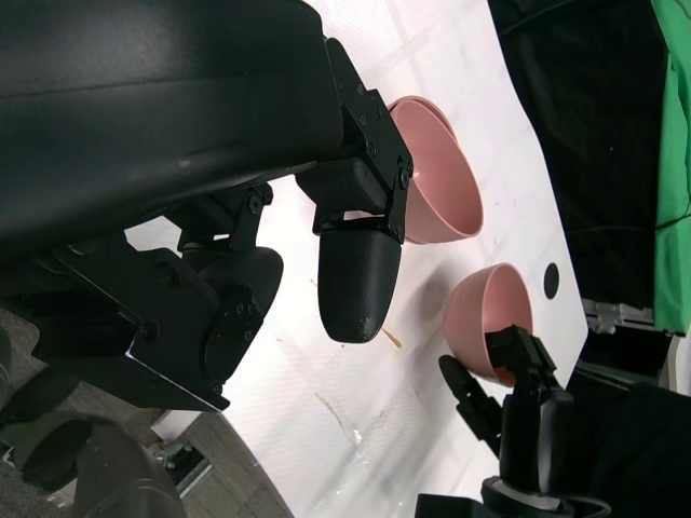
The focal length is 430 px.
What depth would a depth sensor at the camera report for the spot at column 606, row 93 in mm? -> 793 mm
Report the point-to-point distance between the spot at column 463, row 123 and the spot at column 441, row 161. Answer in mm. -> 127 mm
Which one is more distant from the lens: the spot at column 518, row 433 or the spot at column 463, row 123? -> the spot at column 463, row 123
